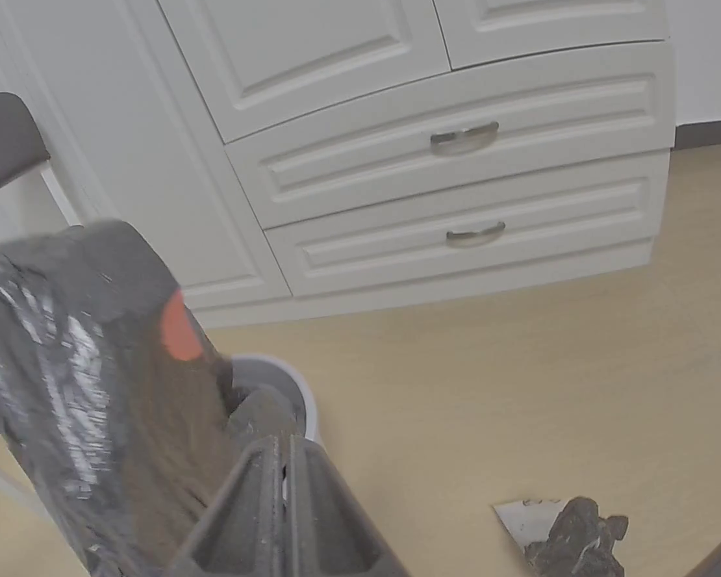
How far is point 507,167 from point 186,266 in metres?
0.701

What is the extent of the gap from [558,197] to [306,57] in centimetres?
48.9

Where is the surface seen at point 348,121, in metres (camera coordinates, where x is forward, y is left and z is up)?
(0.506, 0.011, 0.265)

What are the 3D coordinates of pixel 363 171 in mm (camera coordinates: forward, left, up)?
(561, -10, 197)

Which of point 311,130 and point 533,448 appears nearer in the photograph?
point 533,448

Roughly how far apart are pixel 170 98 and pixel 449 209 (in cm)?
53.7

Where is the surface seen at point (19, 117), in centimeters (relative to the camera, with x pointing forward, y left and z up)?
(40.3, 66.9, 35.0)

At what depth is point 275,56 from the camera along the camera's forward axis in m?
0.444

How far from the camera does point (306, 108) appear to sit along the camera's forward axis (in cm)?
49.7

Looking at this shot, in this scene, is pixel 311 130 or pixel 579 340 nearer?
pixel 311 130

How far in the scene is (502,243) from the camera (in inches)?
25.18

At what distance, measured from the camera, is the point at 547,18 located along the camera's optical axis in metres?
0.393

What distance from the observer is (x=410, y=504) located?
1.448 feet

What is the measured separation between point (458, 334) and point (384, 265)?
200 mm

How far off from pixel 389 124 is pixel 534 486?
0.565 m

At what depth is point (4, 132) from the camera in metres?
0.389

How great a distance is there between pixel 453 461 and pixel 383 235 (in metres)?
0.402

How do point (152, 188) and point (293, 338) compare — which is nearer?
point (152, 188)

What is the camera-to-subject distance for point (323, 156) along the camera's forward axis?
1.786ft

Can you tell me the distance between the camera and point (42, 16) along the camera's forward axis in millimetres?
335

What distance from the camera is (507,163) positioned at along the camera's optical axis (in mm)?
534
